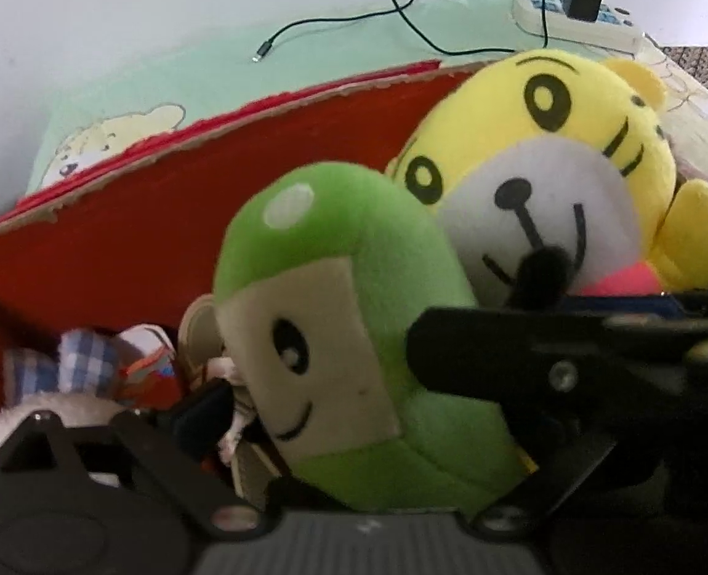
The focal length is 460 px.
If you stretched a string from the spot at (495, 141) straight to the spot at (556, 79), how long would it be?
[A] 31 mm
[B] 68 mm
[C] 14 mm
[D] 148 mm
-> [A] 31 mm
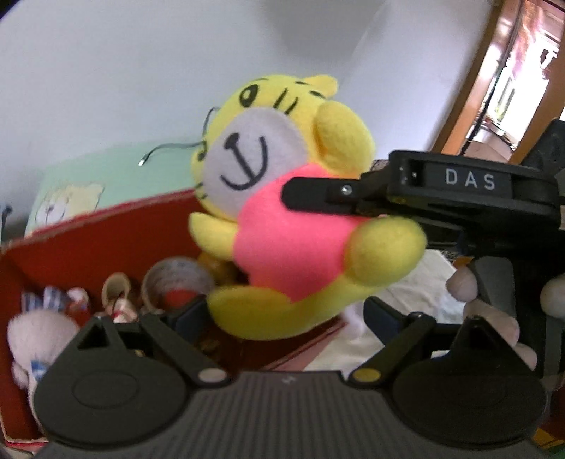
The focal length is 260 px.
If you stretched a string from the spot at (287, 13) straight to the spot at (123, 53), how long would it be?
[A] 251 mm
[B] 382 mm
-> [B] 382 mm
